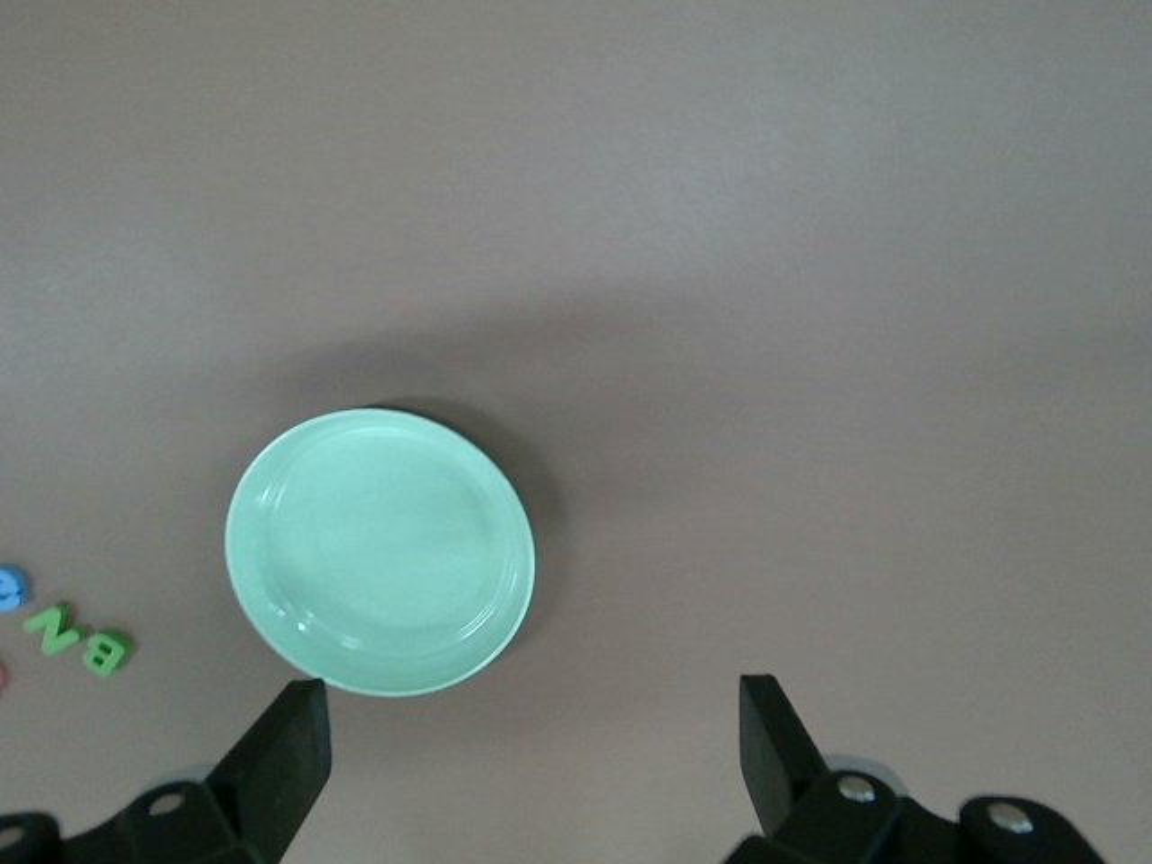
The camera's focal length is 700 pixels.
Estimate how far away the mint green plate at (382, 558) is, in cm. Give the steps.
True size ≈ 19.8 cm
Edges: (225, 552), (533, 552)
Apparent size = 533 - 225 = 308 px
Distance from the camera = focal length × true size / apparent size = 700 × 19.8 / 308 = 45.0 cm
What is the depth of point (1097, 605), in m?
0.459
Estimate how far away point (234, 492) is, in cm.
43.2
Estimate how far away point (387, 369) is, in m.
0.435
